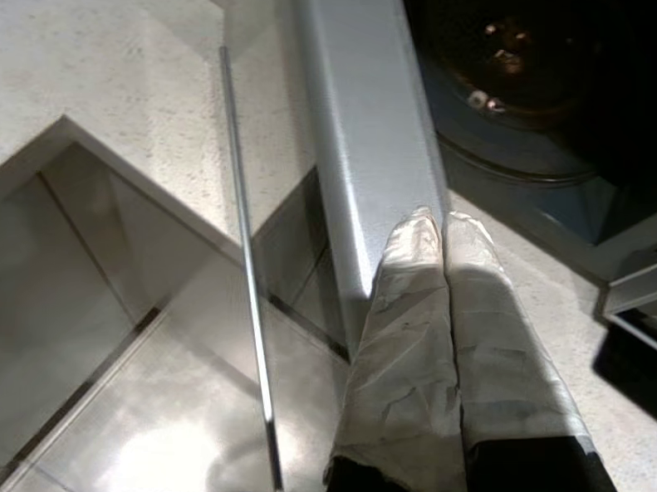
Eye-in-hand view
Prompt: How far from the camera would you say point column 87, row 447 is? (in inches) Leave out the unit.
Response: 44.9

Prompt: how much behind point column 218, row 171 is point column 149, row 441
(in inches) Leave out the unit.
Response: 28.1

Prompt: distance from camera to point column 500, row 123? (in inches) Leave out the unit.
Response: 17.7

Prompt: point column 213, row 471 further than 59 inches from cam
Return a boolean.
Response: False

